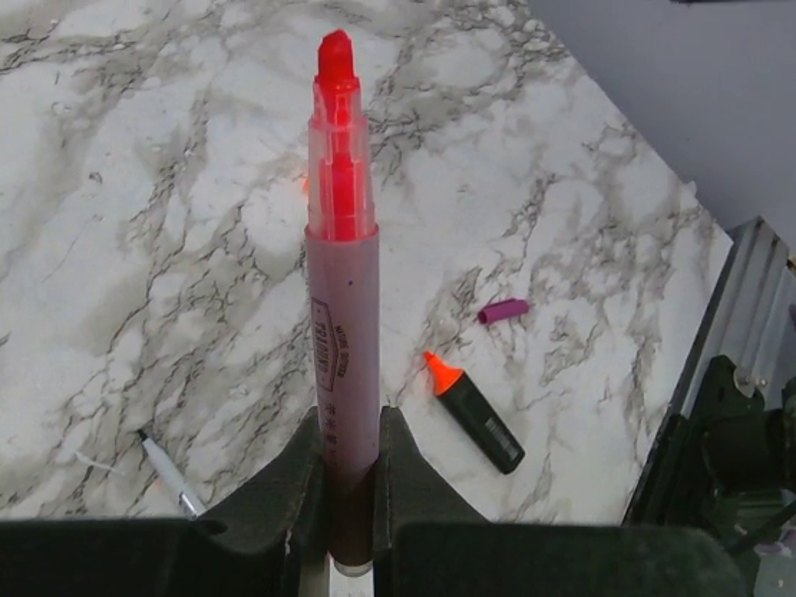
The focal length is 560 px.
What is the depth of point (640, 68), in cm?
58.4
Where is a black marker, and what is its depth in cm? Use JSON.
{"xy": [463, 401], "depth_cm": 36.9}
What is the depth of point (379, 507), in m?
0.087
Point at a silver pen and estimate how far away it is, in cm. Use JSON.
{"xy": [158, 454], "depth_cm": 28.8}
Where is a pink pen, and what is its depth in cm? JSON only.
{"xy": [343, 236], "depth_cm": 8.0}
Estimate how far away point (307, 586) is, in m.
0.067
